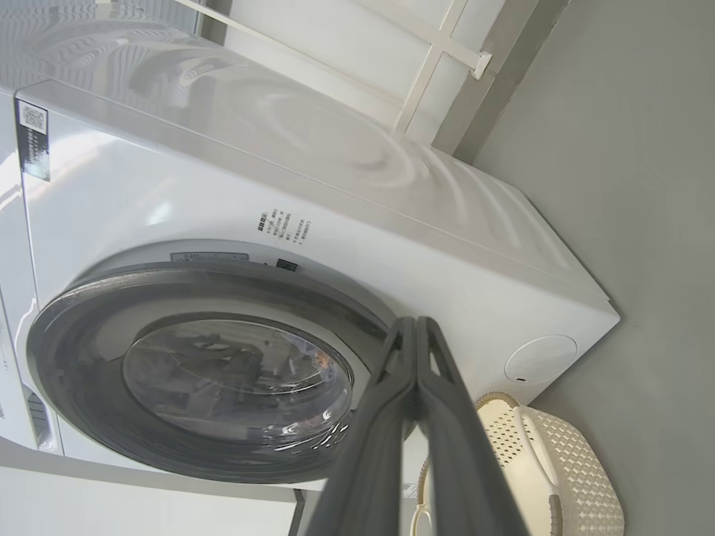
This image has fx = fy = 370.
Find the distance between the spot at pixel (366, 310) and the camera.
35.9 centimetres.
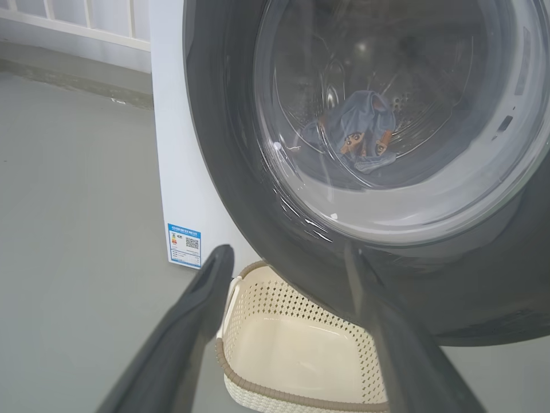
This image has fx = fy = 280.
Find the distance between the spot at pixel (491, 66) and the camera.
30.0 centimetres.
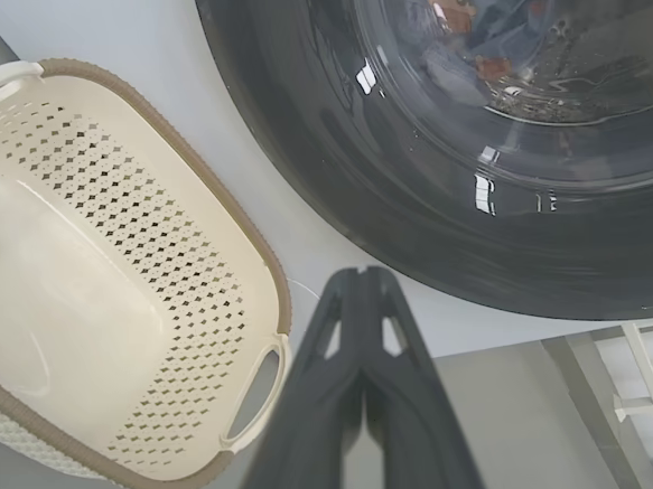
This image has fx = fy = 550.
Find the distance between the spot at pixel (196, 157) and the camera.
43.4 centimetres.
